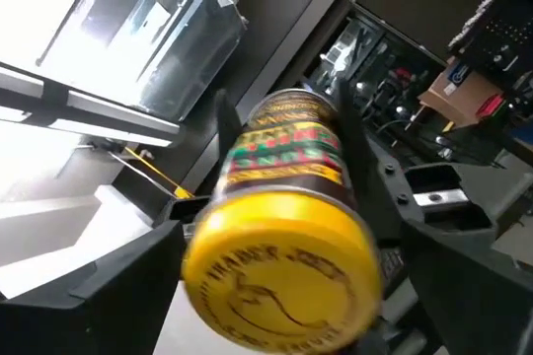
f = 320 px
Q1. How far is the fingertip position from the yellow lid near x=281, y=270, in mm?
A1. I estimate 32 mm.

